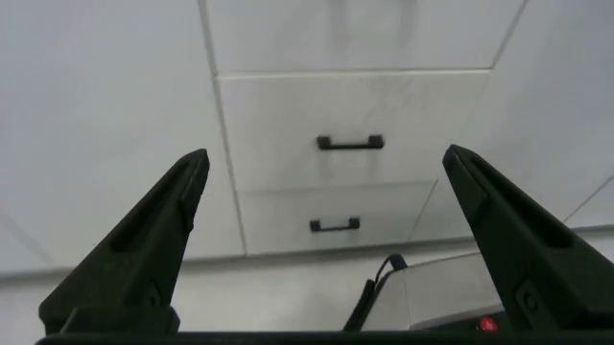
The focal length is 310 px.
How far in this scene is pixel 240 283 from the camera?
71.3 centimetres

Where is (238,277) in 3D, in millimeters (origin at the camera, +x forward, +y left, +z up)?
(719, 154, -230)

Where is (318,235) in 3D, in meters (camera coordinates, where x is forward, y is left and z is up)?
(0.648, -0.029, -0.120)

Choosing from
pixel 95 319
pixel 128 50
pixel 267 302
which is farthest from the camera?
pixel 267 302

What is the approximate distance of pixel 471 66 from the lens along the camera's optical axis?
40.9 cm

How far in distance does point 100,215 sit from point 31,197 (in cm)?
9.4

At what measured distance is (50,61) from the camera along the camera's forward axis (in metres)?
0.332

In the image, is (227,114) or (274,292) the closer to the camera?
(227,114)

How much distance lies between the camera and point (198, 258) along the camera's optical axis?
64.9cm

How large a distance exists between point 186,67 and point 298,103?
0.143 meters

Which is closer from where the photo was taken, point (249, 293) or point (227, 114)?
point (227, 114)

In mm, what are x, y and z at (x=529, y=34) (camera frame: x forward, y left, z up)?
(387, -282, 181)

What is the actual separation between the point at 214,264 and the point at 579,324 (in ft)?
2.419

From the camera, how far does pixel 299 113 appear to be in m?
0.425

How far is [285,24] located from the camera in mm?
339

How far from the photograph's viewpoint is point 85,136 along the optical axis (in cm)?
40.5

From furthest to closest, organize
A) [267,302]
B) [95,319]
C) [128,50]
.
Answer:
[267,302] > [128,50] > [95,319]

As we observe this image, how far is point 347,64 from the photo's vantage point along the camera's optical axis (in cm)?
38.4

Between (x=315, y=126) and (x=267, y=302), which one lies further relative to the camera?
(x=267, y=302)

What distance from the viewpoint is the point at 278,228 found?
0.612 m

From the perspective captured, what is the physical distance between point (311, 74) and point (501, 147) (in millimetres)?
362

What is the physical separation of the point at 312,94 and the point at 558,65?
34.6cm

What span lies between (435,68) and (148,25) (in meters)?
0.342
